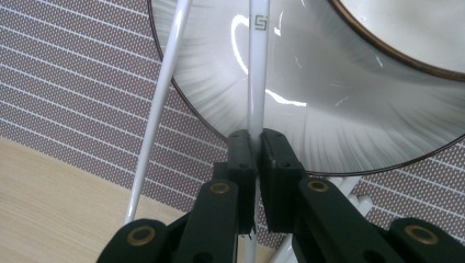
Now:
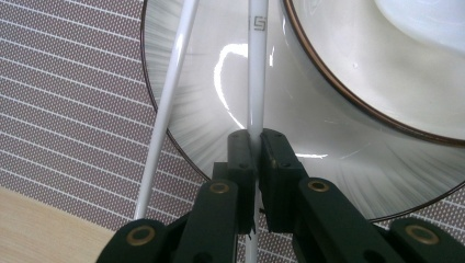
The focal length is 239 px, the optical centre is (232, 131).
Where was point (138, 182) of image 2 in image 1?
[141, 137]
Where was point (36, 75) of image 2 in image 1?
[39, 26]
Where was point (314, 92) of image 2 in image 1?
[320, 49]
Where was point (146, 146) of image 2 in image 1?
[150, 101]
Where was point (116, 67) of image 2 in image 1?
[121, 20]
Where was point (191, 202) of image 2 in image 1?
[193, 157]
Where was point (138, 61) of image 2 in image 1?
[144, 15]
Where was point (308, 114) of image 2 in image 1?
[313, 72]
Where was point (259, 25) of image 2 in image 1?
moved
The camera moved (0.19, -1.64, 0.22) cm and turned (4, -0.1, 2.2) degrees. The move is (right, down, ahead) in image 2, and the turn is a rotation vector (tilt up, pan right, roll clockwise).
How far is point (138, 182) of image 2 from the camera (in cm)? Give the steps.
In image 1: (141, 137)
Lens distortion: small
Corrected for the turn = (141, 137) rotated by (-4, 0.1, -2.2) degrees = (142, 157)
Parallax in y = 157 - 182 = -25 px
Pixels from centre = 157 - 131 = 26 px
Depth = (focal length × move down - pixels from centre × move ahead) / parallax = (239 × (-1.64) - 26 × 0.22) / (-25) = (-391.96 - 5.72) / (-25) = -397.68 / (-25) = 15.9 cm
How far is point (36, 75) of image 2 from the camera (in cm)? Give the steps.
In image 1: (39, 26)
Lens distortion: small
Corrected for the turn = (39, 26) rotated by (-4, 0.1, -2.2) degrees = (41, 53)
Parallax in y = 53 - 75 = -22 px
Pixels from centre = 53 - 131 = -78 px
Depth = (focal length × move down - pixels from centre × move ahead) / parallax = (239 × (-1.64) - (-78) × 0.22) / (-22) = (-391.96 - (-17.16)) / (-22) = -374.8 / (-22) = 17.0 cm
